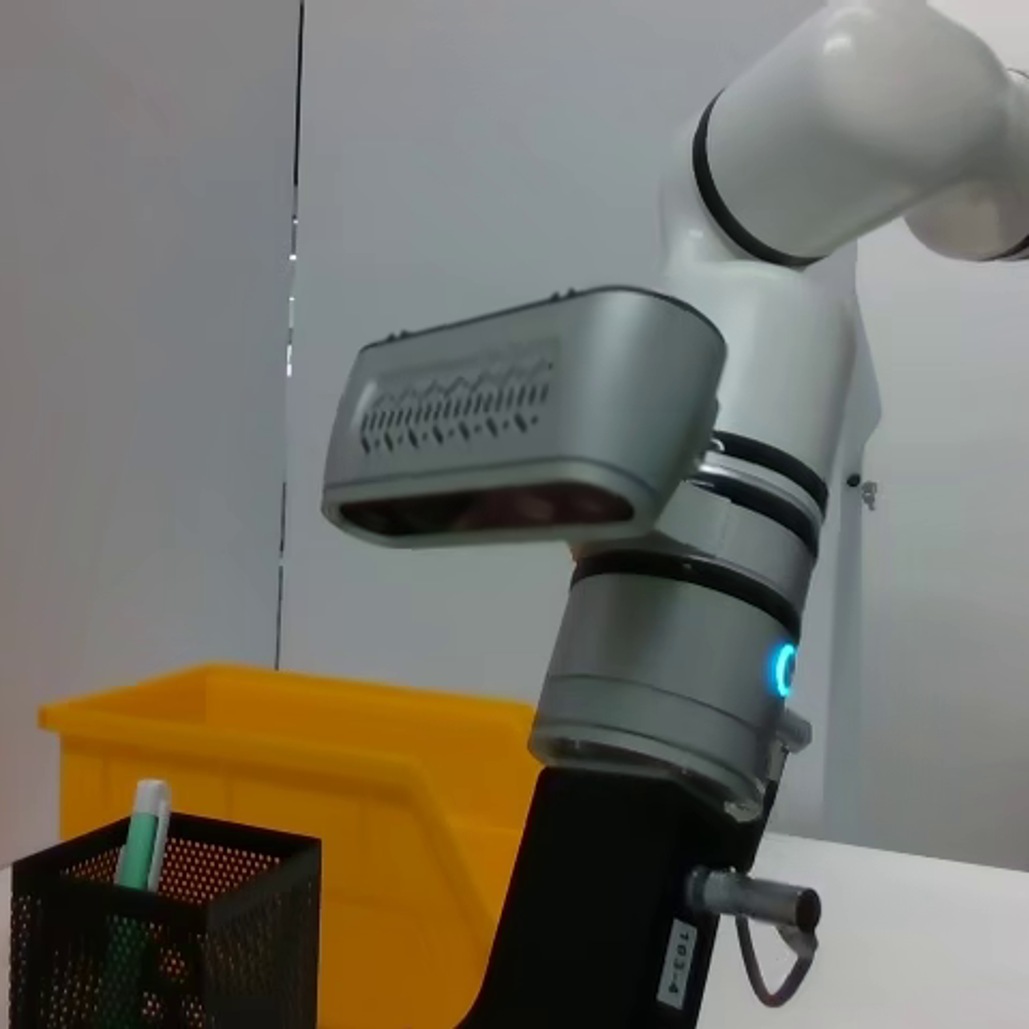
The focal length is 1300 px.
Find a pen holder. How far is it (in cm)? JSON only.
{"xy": [176, 925], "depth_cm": 37.5}
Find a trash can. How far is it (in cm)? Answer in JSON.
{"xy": [348, 783], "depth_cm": 51.5}
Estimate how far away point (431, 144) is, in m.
0.946
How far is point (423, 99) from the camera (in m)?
0.947
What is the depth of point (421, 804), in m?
0.501
